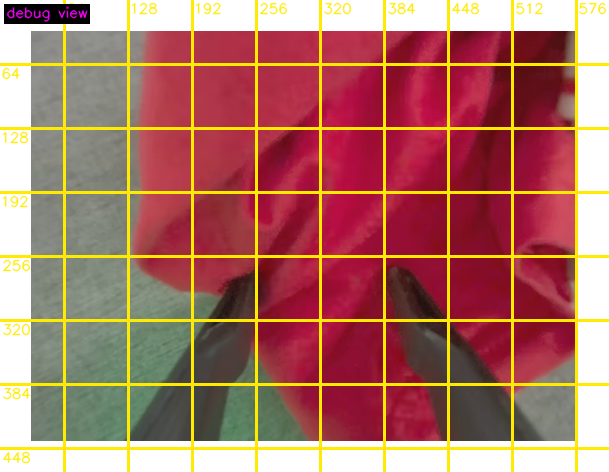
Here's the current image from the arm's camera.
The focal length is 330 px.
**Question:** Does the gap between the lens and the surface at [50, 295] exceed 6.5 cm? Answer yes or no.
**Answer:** yes

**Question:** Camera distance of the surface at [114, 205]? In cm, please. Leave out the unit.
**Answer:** 10.7

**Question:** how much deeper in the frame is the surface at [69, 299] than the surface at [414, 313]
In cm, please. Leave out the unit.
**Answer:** 2.1

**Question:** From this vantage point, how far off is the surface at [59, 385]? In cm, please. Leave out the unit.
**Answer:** 9.8

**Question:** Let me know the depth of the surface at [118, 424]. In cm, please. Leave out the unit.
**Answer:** 9.7

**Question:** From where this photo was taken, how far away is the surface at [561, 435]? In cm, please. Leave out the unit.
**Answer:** 10.3

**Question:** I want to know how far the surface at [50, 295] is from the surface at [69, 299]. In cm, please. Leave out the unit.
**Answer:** 0.6

